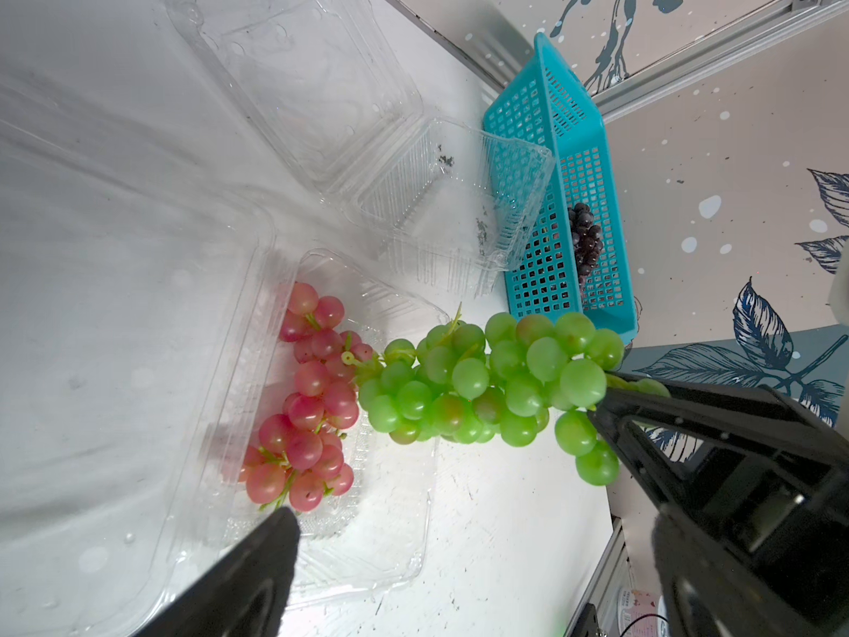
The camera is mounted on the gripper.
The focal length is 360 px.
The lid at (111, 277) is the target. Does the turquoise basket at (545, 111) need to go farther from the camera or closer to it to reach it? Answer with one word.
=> Closer
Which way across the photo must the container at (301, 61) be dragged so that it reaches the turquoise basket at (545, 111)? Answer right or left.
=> Right
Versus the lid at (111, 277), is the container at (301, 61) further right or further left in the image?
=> Right
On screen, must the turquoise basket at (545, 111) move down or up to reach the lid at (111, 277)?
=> Down
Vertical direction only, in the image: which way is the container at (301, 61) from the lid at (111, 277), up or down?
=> Up
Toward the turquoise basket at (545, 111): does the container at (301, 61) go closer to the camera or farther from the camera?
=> Farther
